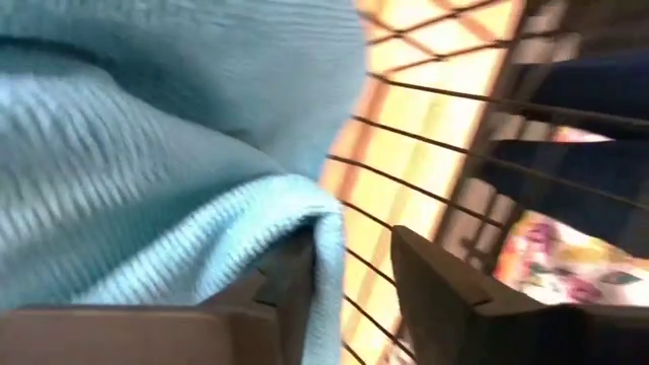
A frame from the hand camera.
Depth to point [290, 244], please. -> ~8.6 centimeters.
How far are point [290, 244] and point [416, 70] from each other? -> ~15.3 centimeters.
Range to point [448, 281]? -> ~6.7 centimeters.
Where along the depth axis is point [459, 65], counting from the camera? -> ~21.1 centimeters.
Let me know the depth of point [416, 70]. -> ~19.6 centimeters.
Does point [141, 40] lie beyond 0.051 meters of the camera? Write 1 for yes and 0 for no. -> 1
